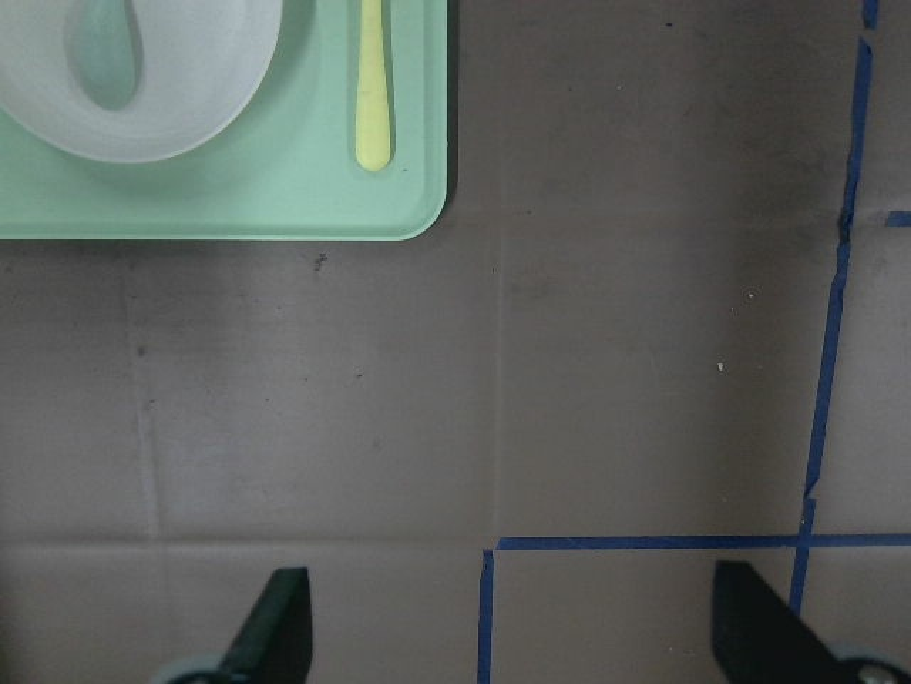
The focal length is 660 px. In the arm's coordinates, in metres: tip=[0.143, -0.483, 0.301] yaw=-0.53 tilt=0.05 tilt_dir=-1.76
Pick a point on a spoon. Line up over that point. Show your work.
Spoon: at (103, 32)
Going straight down, the gripper lands at: (470, 360)
Gap right in the image ≈ -0.221 m
Gap up in the image ≈ 0.210 m
Image right, in the arm's axes = (cos(yaw), sin(yaw)) = (cos(-0.53), sin(-0.53)) = (0.863, -0.506)
Image up, in the arm's axes = (-sin(yaw), cos(yaw)) = (0.506, 0.863)
Move = gap right · image right + gap up · image up = -0.221 · (0.863, -0.506) + 0.210 · (0.506, 0.863) = (-0.084, 0.293) m
New position = tip + move = (0.143, -0.483) + (-0.084, 0.293) = (0.059, -0.190) m
Length of the move = √((-0.084)² + 0.293²) = 0.305 m
Already lined up (within 0.02 m)? 0.305 ≥ 0.02, so no
